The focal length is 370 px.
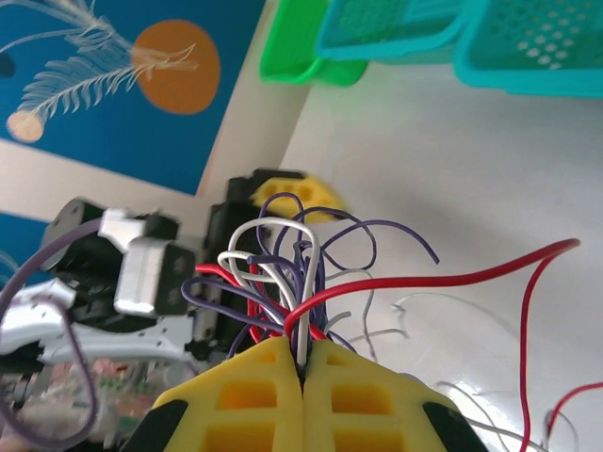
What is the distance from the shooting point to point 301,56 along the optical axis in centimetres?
72.8

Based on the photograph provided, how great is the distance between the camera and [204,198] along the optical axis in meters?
0.78

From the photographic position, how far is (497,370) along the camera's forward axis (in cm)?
31.1

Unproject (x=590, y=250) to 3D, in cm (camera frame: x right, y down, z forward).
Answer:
(21.9, 1.8, 27.7)

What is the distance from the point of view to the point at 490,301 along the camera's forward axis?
0.33 m

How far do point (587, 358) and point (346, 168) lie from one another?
38.1 centimetres

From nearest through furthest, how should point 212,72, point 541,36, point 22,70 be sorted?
point 541,36 → point 22,70 → point 212,72

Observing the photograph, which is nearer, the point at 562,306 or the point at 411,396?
the point at 411,396

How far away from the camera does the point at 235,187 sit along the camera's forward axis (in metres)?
0.26

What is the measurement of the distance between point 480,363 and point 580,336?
8.3 centimetres

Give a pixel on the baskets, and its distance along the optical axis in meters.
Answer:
(528, 37), 0.301 meters

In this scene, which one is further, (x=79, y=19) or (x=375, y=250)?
(x=79, y=19)

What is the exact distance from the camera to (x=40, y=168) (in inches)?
25.01

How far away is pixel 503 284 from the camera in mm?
324

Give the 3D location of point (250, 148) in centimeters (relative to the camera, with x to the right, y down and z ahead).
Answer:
(-10.4, -16.4, 78.0)

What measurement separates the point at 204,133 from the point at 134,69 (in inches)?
6.42

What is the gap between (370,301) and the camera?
0.45m

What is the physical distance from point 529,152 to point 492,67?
0.09m
